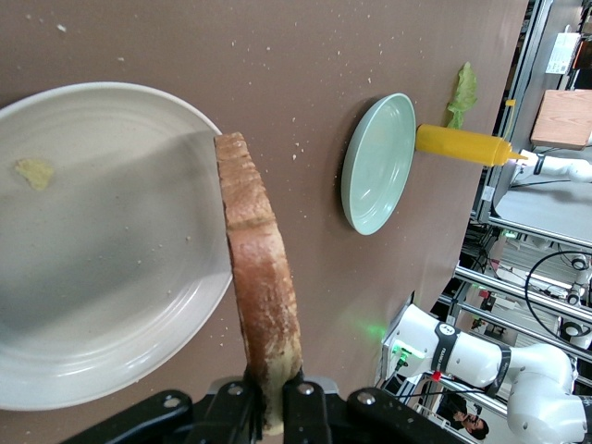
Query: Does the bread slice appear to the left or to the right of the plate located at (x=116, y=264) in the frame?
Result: right
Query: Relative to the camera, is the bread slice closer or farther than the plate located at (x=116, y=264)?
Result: closer
